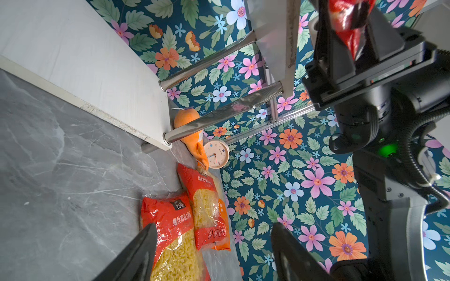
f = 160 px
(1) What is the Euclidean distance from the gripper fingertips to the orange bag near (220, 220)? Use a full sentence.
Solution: Measured at the fingertips, my distance to the orange bag near (220, 220) is 17.2 inches.
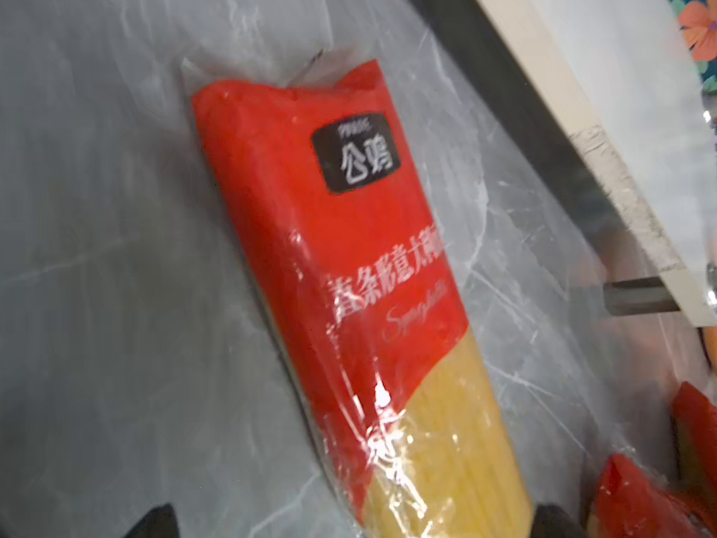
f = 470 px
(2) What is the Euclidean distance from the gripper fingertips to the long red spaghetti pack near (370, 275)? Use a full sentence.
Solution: Measured at the fingertips, my distance to the long red spaghetti pack near (370, 275) is 3.0 inches.
